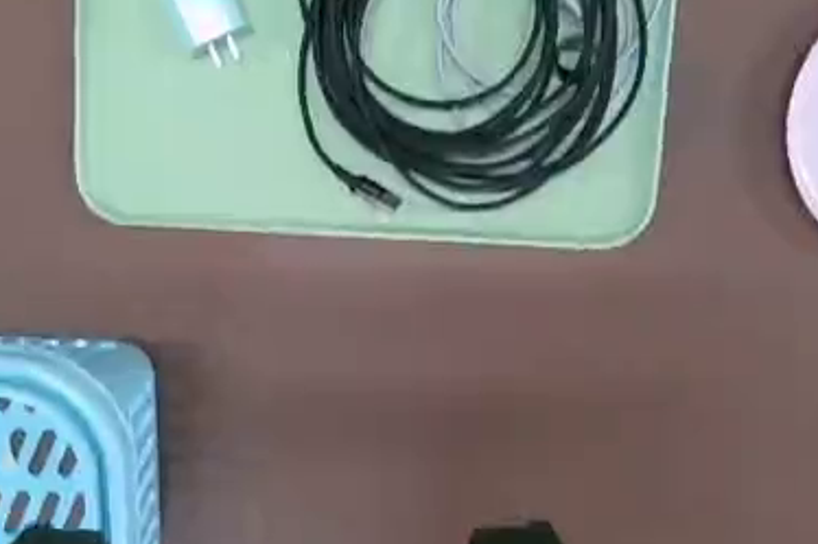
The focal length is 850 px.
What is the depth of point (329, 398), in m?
0.580
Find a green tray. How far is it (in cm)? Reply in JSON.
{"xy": [187, 145], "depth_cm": 55.8}
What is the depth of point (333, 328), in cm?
57.2
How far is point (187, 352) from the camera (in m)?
0.580
